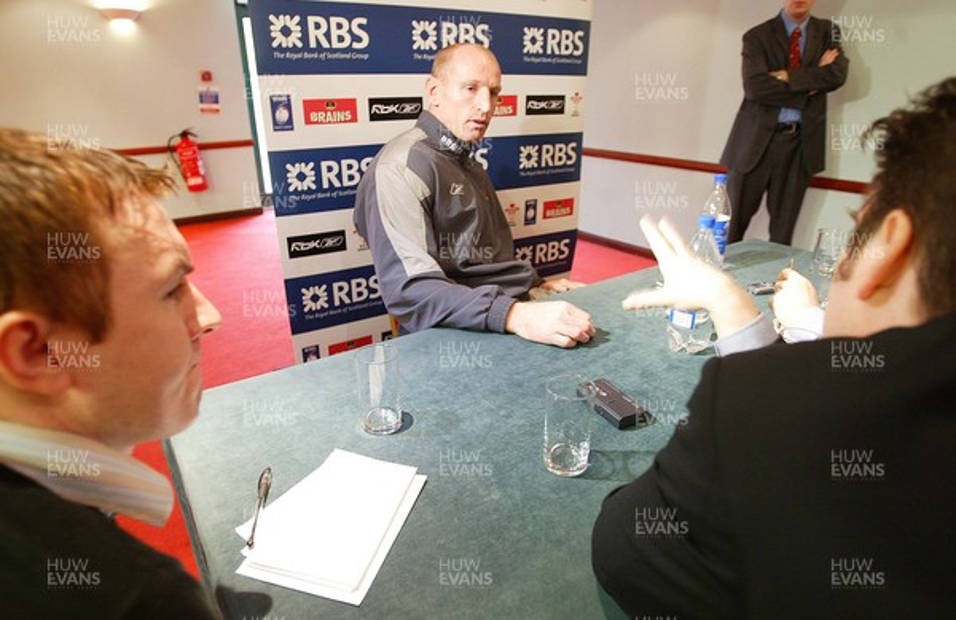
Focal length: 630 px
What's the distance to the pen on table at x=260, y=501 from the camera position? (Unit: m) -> Roughly 0.741 metres from the viewpoint.
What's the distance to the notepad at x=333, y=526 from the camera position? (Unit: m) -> Roughly 0.727 metres from the viewpoint.
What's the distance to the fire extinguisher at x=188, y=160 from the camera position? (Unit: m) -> Roughly 4.293 metres from the viewpoint.
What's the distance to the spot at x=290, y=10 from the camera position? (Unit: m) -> Roughly 1.588 metres from the viewpoint.
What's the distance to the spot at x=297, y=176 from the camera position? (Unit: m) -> Roughly 1.716 metres from the viewpoint.
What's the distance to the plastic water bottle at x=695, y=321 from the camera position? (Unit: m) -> Roughly 1.050 metres from the viewpoint.
